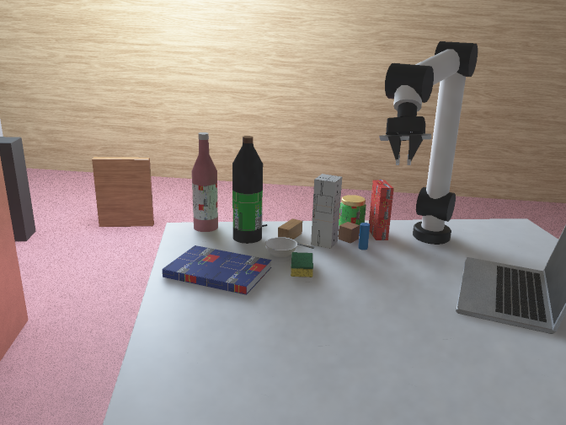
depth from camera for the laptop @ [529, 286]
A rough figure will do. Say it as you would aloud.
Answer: four feet
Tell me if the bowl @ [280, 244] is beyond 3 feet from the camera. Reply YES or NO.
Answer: YES
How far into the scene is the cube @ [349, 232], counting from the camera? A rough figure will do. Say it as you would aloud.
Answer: five feet
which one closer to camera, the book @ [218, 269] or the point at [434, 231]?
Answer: the book @ [218, 269]
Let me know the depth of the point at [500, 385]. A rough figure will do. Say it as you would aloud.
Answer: three feet
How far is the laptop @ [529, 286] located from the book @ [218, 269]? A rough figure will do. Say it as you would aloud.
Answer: three feet
